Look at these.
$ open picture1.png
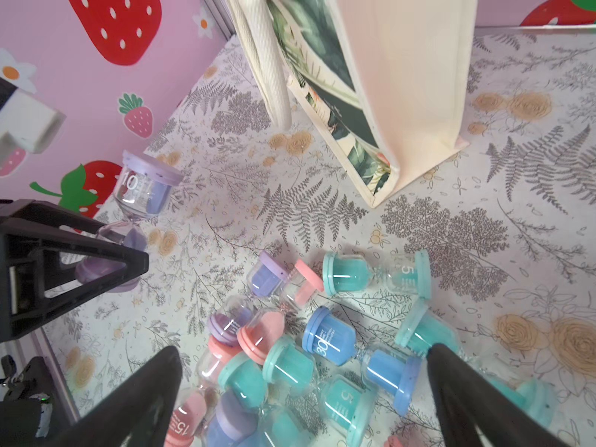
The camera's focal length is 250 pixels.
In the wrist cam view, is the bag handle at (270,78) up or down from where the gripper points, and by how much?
9.3 cm up relative to the gripper axis.
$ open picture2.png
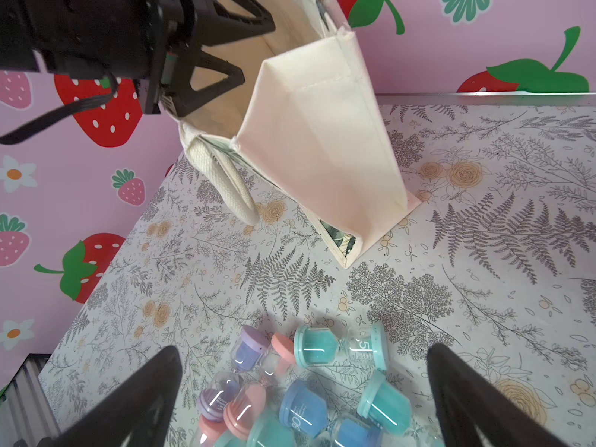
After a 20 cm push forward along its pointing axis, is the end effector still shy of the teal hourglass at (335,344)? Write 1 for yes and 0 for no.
0
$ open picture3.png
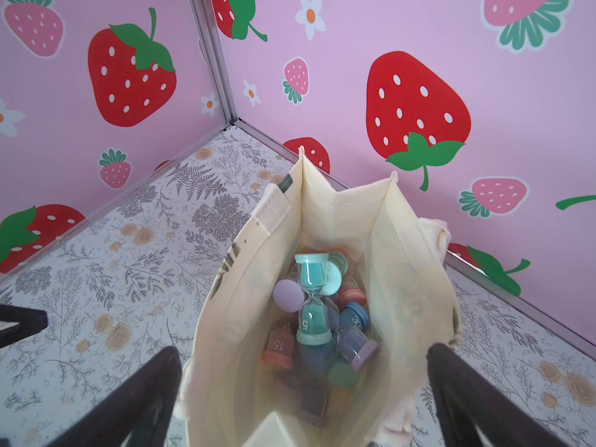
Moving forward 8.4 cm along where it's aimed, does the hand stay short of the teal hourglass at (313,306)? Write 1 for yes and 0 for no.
1
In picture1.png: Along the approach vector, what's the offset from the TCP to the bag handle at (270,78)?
I'd say 16.6 cm.
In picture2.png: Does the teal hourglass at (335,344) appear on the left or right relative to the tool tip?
Right!
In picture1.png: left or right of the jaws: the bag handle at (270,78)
Looks like left.
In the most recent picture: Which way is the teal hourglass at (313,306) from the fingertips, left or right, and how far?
Estimate: 1.2 cm to the right.
